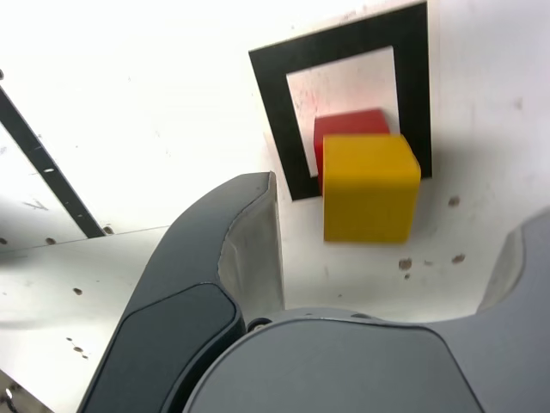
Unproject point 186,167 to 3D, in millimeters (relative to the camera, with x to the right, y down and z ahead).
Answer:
(-63, -29, 243)

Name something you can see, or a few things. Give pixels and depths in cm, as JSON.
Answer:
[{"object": "red cube", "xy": [349, 130], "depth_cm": 18.5}, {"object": "yellow cube", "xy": [371, 187], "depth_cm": 14.4}]

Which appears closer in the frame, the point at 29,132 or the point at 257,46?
the point at 257,46

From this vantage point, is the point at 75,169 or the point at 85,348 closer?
the point at 75,169

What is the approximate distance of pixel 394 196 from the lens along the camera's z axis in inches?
5.70

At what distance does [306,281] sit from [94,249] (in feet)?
0.641

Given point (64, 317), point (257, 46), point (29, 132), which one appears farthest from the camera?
point (64, 317)

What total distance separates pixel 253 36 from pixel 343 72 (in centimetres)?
5.5

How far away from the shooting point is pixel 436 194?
0.760ft

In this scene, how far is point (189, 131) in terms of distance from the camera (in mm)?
227

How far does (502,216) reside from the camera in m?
0.236

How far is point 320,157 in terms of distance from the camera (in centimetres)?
18.0

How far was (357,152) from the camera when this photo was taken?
15.8 cm

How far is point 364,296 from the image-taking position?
298 mm

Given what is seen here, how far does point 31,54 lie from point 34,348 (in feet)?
1.242

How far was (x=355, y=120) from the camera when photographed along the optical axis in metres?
0.195

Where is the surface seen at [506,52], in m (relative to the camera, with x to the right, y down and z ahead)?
(0.126, -0.083, 0.179)

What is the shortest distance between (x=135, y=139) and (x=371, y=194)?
17.1 centimetres
